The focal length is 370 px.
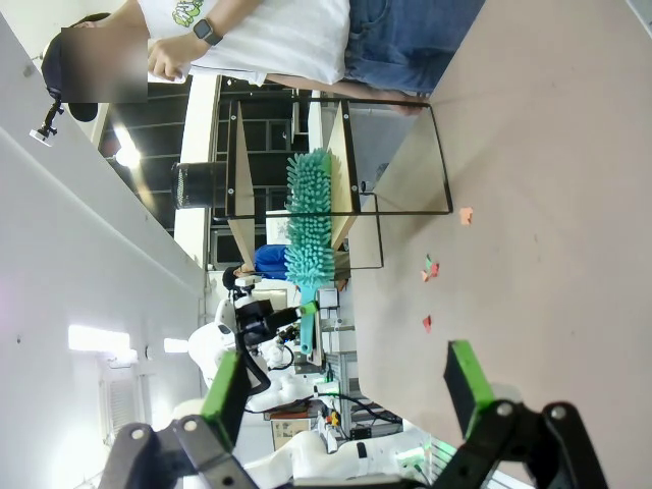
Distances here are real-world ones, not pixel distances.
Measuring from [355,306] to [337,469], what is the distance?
1.826 ft

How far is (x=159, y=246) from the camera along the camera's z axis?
3.875m

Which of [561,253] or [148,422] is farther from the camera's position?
[148,422]

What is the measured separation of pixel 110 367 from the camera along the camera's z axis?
2.538 meters

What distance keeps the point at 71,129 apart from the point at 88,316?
1.356 m

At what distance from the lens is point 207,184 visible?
558 millimetres

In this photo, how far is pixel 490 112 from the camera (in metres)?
0.415

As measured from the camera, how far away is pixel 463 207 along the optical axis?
20.13 inches

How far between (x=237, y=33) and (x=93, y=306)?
2.534m

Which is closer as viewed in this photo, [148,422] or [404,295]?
[404,295]

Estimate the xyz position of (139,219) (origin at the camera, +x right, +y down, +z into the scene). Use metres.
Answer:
(-1.866, -0.325, 3.311)

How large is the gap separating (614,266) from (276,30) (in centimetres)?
68.6

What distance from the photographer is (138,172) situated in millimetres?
5037

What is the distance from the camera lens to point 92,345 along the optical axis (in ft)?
7.556

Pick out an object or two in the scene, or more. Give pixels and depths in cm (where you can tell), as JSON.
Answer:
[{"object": "shelf", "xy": [341, 164], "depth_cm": 58.7}, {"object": "duster", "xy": [308, 218]}]

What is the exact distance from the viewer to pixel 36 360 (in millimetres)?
1597

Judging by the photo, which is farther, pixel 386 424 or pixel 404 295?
pixel 386 424

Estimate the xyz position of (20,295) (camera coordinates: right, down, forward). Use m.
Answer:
(-1.724, 0.246, 1.542)
